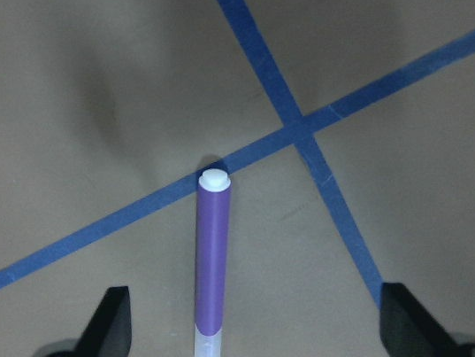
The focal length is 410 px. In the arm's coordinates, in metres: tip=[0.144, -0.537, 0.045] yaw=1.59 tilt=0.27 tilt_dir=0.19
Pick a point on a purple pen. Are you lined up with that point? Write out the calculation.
Purple pen: pixel (213, 190)
Where the gripper would land: (239, 216)
Error right in the image ≈ -0.014 m
Error up in the image ≈ 0.022 m
Image right, in the arm's axes = (cos(yaw), sin(yaw)) = (cos(1.59), sin(1.59)) = (-0.019, 1.000)
Image up, in the arm's axes = (-sin(yaw), cos(yaw)) = (-1.000, -0.019)
Move = error right × image right + error up × image up = -0.014 × (-0.019, 1.000) + 0.022 × (-1.000, -0.019) = (-0.022, -0.014) m
Goal = tip + move = (0.144, -0.537) + (-0.022, -0.014) = (0.122, -0.551) m
Distance to move = √((-0.022)² + (-0.014)²) = 0.026 m
Lined up (within 0.02 m)? 0.026 ≥ 0.02, so no
